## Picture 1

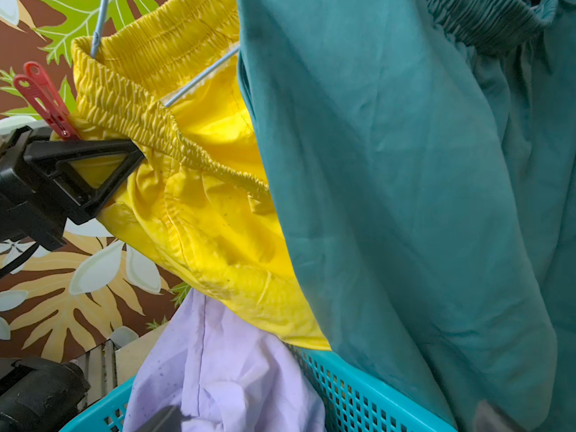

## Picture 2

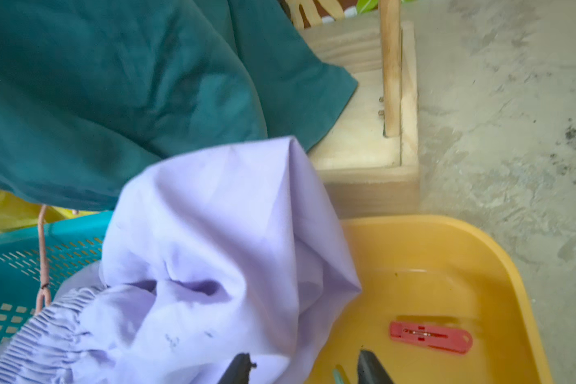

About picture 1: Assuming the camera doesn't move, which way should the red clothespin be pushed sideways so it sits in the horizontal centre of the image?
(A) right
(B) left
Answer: (A) right
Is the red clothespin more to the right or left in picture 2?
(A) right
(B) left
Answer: (A) right
